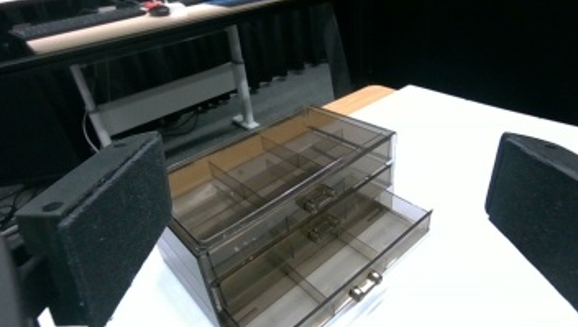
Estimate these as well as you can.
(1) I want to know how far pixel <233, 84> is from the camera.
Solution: 1.98 m.
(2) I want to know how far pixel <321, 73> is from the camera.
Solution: 2.77 m.
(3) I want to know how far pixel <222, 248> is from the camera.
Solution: 0.27 m.
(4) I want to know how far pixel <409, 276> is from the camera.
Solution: 0.34 m.
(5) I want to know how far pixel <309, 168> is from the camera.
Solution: 0.37 m.
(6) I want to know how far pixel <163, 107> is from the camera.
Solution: 1.80 m.
